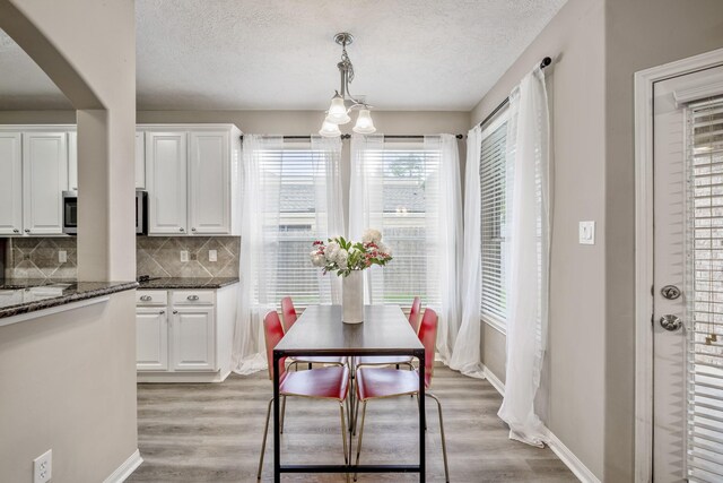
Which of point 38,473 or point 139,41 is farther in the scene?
point 139,41

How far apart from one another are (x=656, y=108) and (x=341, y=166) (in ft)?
8.96

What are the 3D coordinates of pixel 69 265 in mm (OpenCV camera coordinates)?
(-3050, 248, 3797)

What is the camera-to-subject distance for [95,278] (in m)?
1.89

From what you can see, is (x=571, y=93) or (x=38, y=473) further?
(x=571, y=93)

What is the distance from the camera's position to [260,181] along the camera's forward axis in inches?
148

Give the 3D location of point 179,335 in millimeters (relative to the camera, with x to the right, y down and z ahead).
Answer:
(-1642, 844, 3271)

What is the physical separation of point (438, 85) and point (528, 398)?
103 inches

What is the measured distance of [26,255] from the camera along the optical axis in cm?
378

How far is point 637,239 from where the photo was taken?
1721mm

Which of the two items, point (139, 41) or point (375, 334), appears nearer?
point (375, 334)

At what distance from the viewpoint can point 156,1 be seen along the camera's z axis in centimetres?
214

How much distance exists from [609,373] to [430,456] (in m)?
1.09

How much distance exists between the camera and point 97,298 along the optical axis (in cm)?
168

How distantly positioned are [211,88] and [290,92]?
2.35 ft

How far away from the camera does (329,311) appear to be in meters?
2.77

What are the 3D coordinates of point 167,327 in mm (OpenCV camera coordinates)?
(-1741, 772, 3268)

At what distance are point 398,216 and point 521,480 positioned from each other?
250 cm

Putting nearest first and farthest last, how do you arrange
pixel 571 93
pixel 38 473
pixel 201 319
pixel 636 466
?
pixel 38 473, pixel 636 466, pixel 571 93, pixel 201 319

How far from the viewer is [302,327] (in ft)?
7.34

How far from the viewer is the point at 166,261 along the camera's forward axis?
12.6 ft

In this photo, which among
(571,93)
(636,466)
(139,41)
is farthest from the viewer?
(139,41)

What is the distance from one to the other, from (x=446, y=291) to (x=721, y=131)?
2.53m
